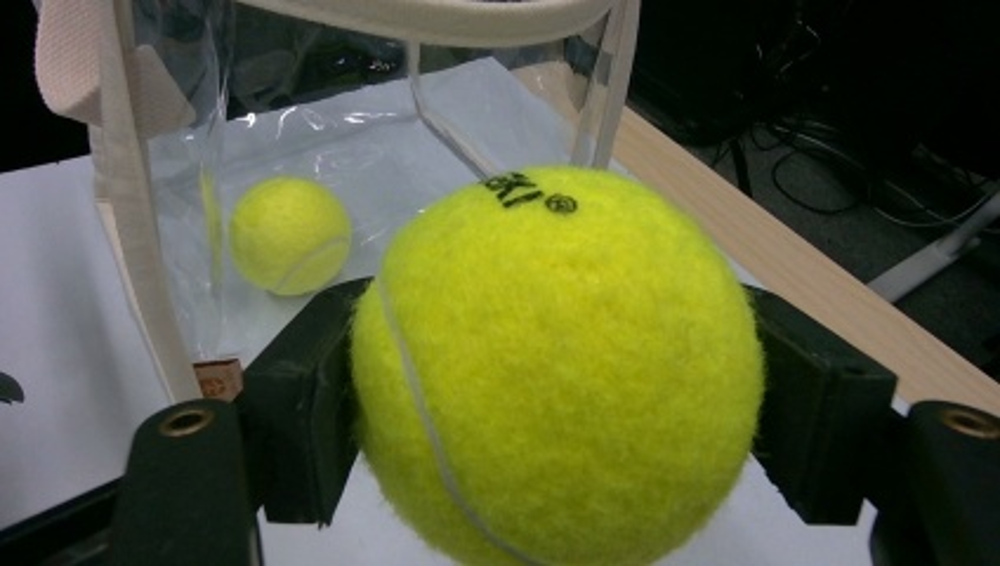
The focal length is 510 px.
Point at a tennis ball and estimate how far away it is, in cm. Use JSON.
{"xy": [557, 357], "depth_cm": 6.1}
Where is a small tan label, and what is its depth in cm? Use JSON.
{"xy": [220, 373], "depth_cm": 22.0}
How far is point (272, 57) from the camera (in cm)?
38.5
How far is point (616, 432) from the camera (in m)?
0.061
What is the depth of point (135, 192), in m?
0.161
